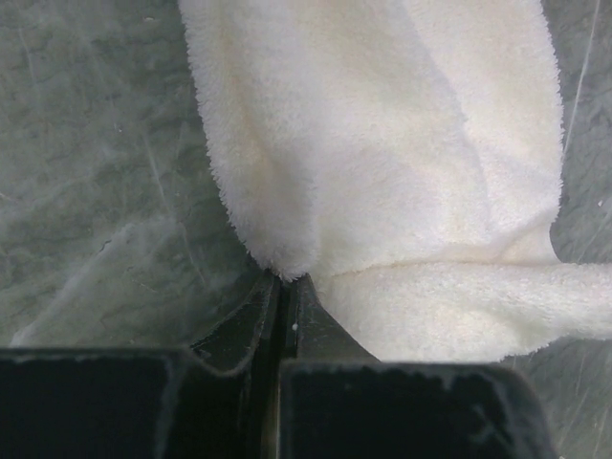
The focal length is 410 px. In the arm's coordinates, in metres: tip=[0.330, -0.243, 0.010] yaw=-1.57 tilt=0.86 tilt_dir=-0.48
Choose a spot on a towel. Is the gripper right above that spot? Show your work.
Towel: pixel (380, 102)
Spot straight below the gripper: (281, 275)
Offset right in the image ~ 0.030 m
Offset up in the image ~ 0.063 m
Image right, in the arm's axes = (cos(yaw), sin(yaw)) = (cos(-1.57), sin(-1.57)) = (0.001, -1.000)
Image up, in the arm's axes = (-sin(yaw), cos(yaw)) = (1.000, 0.001)
Move = offset right * image right + offset up * image up = 0.030 * (0.001, -1.000) + 0.063 * (1.000, 0.001) = (0.063, -0.030) m
New position = tip + move = (0.330, -0.243) + (0.063, -0.030) = (0.393, -0.273) m
Distance to move = sqrt(0.063**2 + (-0.030)**2) = 0.070 m
Lined up (within 0.02 m)? 0.070 >= 0.02, so no
